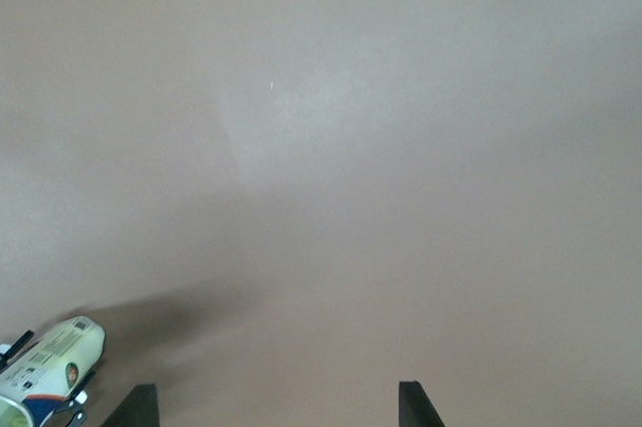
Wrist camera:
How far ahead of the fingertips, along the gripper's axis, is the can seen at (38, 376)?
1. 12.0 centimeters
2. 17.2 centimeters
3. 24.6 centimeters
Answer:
3
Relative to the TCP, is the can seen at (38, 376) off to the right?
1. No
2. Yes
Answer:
1
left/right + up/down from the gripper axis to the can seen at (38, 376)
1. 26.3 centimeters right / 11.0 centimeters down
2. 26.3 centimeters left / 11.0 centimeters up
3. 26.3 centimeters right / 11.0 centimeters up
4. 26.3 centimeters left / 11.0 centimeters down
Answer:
4
